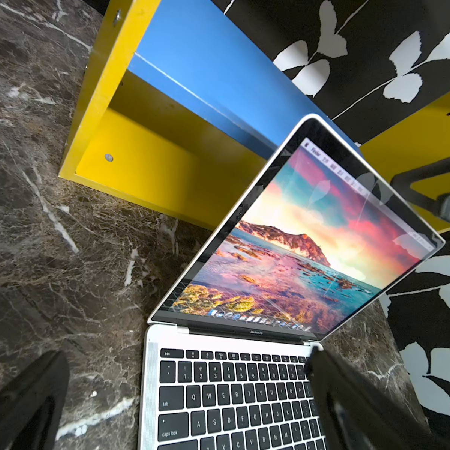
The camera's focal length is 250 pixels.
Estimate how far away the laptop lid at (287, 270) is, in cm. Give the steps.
Real size ~ 19.8 cm
Opposite edges: (230, 332), (378, 175)
Size in pixels = sqrt((378 - 230)**2 + (332 - 175)**2) = 216 px
Distance = focal length * real size / size in pixels = 250 * 19.8 / 216 = 22.9 cm
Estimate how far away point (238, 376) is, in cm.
26.7
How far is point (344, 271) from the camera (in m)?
0.25
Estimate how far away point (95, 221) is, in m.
0.25
